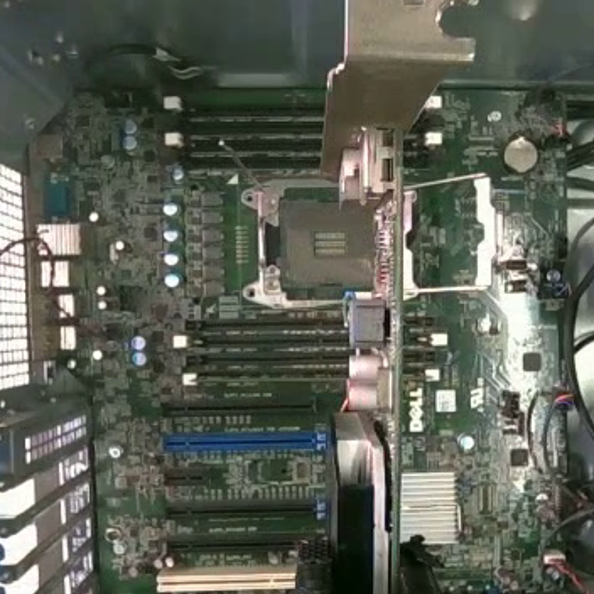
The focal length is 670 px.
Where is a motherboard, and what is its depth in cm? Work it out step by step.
Position in the image: (225, 270)
Endpoints: (61, 363), (555, 346)
Size in the image = sqrt((555 - 61)^2 + (363 - 346)^2) = 494 px
Actual size ≈ 29.2 cm
Distance from the camera = focal length * actual size / size in the image = 670 * 29.2 / 494 = 39.6 cm
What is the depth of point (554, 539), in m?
0.408
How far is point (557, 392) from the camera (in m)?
0.403
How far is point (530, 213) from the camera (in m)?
0.397
